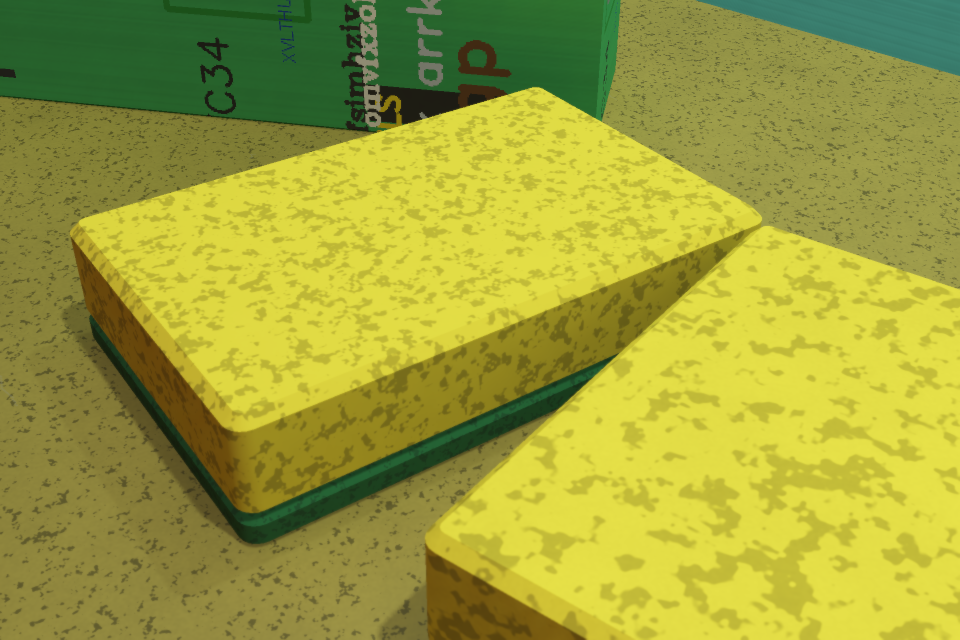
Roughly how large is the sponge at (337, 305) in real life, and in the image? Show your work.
True size ≈ 11.6 cm
Edges: (138, 397), (662, 156)
Size in pixels = √((662 - 138)² + (397 - 156)²) = 577 px
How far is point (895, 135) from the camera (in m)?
0.32
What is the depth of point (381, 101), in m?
0.31
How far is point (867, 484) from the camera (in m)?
0.16
